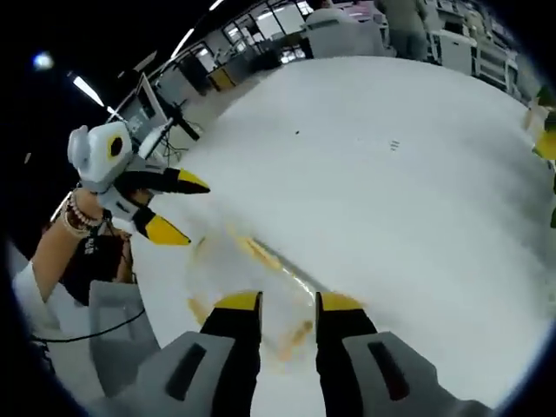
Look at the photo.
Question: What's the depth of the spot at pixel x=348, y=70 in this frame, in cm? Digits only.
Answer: 50.4

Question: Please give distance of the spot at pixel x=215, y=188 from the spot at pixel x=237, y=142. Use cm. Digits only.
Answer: 16.3

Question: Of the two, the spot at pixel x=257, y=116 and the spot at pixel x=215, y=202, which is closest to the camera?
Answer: spot at pixel x=215, y=202

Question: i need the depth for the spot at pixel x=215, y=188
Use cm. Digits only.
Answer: 41.4

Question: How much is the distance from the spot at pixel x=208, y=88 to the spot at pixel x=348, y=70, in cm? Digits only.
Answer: 549.7

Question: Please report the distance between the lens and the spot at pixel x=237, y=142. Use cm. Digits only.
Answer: 48.8

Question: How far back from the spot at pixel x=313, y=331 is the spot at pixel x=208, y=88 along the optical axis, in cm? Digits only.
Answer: 404.8

